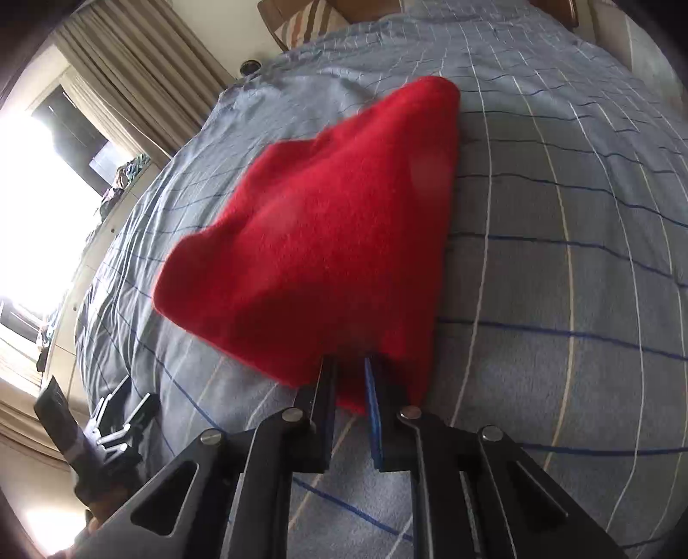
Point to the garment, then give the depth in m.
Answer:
(327,241), 0.125 m

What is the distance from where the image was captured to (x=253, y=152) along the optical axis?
32.7 cm

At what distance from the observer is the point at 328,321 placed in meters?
0.119

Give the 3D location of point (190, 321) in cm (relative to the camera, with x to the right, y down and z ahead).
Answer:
(-10.2, 1.6, 14.9)

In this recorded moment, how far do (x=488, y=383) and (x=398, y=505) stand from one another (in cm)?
6.4

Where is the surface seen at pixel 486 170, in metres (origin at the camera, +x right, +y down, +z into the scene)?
(0.094, -0.085, 0.147)

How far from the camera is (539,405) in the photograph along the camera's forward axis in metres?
0.081

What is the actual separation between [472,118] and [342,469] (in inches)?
10.73

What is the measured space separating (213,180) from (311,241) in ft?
1.059

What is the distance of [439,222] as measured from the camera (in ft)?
0.414

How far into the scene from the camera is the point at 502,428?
84mm

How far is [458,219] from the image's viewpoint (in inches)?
5.50

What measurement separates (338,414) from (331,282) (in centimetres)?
6.2

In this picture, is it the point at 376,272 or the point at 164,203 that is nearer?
the point at 376,272

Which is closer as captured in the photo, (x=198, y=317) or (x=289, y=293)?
(x=289, y=293)

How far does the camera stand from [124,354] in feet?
0.820

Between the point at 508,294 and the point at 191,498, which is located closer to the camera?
the point at 191,498

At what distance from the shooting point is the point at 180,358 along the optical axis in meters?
0.186
